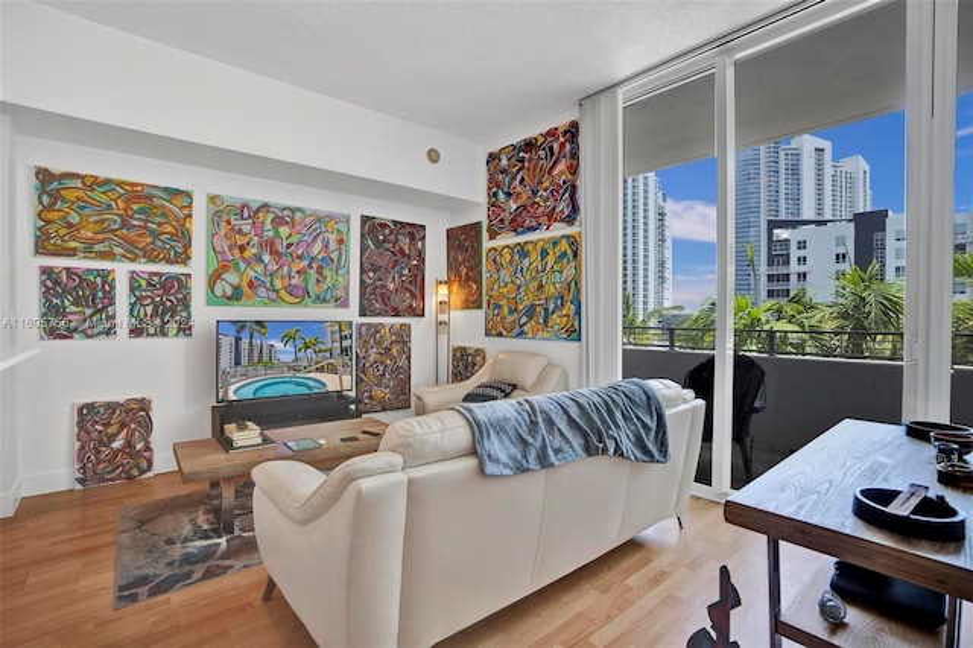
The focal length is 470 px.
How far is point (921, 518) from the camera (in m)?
1.002
